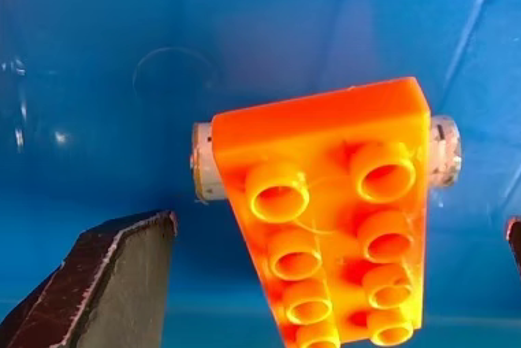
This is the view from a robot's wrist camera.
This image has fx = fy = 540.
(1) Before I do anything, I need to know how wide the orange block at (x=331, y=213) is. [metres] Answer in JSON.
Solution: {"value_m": 0.032}
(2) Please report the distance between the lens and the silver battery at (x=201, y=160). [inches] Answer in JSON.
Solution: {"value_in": 3.5}
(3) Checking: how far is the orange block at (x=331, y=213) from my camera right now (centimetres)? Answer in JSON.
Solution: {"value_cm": 9.3}
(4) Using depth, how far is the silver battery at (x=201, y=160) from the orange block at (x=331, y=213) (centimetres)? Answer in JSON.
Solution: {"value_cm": 2.3}
